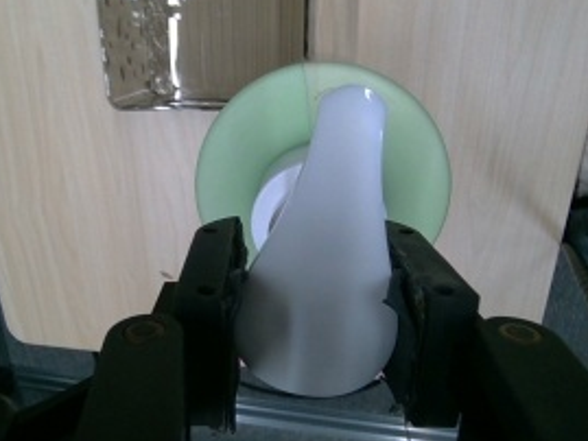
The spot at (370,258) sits ninety-five millimetres from the camera.
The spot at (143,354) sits sixty-seven millimetres from the camera.
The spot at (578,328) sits one thousand eighty-one millimetres from the camera.
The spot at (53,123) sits four hundred sixty-one millimetres from the camera.
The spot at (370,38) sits four hundred millimetres from the camera.
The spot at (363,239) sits ninety-seven millimetres from the camera.
